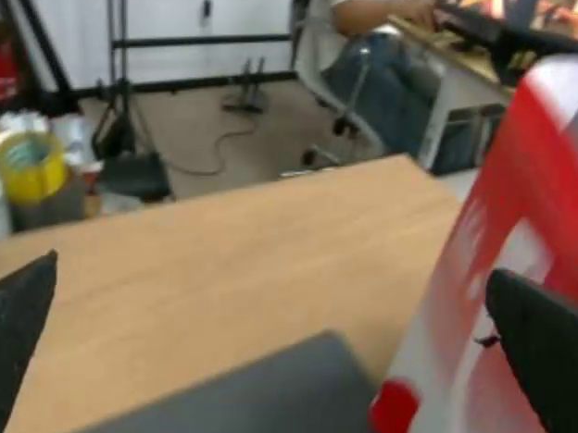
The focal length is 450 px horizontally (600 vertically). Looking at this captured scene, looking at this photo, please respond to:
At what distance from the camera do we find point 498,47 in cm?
149.8

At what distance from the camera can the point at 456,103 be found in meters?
1.565

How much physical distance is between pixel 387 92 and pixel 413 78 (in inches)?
5.78

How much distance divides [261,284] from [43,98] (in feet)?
6.618

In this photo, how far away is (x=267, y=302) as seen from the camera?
55.7 cm

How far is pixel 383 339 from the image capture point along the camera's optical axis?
556 millimetres

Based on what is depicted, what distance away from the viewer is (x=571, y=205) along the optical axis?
0.771ft

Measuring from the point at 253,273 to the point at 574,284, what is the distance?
1.327ft

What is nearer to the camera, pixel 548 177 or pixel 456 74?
pixel 548 177

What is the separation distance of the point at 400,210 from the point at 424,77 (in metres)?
1.351

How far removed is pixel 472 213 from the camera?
1.021 ft

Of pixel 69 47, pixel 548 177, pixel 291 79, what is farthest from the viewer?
pixel 291 79

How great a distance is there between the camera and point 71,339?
44.9 cm

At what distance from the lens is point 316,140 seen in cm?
290.7

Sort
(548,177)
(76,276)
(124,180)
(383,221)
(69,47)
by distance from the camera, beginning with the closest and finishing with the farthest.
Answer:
(548,177) → (76,276) → (383,221) → (124,180) → (69,47)

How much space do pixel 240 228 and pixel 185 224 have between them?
79 mm

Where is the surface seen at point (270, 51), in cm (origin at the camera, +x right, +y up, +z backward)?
(-14.1, 89.2, -333.0)

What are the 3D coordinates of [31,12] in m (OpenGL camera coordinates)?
(-1.197, 0.716, -2.000)

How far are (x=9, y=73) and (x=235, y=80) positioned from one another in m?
1.515

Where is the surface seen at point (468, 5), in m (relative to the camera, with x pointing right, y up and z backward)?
(0.514, 0.458, -1.413)

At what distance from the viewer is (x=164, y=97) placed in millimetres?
2925

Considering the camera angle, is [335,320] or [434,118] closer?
[335,320]

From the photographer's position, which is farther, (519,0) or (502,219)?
(519,0)
